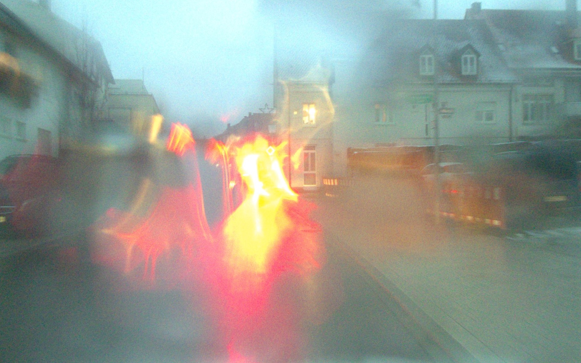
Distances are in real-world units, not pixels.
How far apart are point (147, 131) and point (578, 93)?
53186 mm

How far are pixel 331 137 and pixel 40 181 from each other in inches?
955

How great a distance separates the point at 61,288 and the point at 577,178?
453 inches

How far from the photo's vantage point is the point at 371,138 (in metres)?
34.9

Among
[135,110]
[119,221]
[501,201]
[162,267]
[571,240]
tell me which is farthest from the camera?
[135,110]

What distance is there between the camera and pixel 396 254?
9366 mm

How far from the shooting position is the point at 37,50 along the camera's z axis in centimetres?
2566

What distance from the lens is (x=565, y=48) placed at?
39.3 metres

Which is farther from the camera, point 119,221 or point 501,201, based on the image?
point 119,221

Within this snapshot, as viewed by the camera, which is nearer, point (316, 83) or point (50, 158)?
point (50, 158)

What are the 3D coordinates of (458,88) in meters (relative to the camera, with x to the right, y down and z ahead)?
(11.14, -5.89, 35.44)

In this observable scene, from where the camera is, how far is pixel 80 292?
6996 millimetres

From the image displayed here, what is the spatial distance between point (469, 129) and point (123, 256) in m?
30.4

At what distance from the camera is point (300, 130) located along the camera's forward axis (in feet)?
115

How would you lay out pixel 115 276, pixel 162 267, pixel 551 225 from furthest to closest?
pixel 551 225 → pixel 162 267 → pixel 115 276

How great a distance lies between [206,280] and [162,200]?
32.1m

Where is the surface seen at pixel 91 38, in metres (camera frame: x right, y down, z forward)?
(-7.13, -4.88, 19.19)

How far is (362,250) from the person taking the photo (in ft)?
33.3

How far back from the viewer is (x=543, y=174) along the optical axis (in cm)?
1277

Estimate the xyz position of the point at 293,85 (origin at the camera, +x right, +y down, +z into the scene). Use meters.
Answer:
(0.17, -5.99, 34.78)

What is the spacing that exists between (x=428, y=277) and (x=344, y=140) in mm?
27528

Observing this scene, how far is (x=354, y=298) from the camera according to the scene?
6358 millimetres
